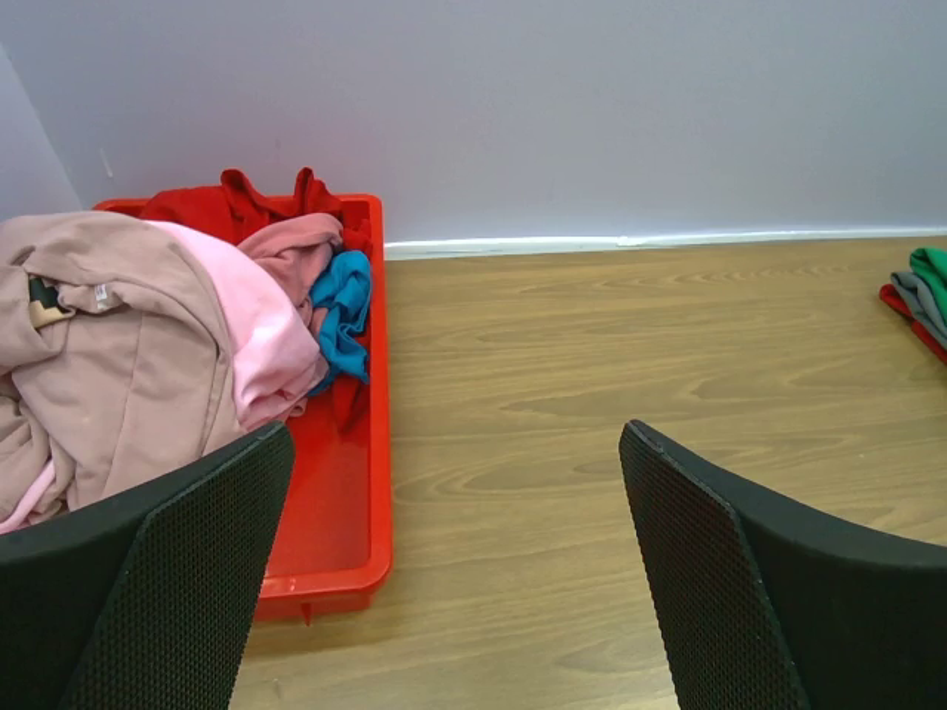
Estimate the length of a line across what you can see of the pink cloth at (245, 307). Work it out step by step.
Actual span ~ 15.6 cm
Edges: (214, 236), (291, 411)
Apparent span = sqrt((291 - 214)**2 + (411 - 236)**2) = 191 px
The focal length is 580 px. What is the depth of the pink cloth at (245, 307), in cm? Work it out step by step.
Depth = focal length * actual span / apparent span = 580 * 15.6 / 191 = 47.4 cm
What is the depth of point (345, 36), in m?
0.531
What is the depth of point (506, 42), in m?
0.556
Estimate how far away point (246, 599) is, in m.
0.120
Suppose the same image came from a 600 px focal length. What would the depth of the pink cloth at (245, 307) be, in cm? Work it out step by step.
Depth = focal length * actual span / apparent span = 600 * 15.6 / 191 = 49.0 cm
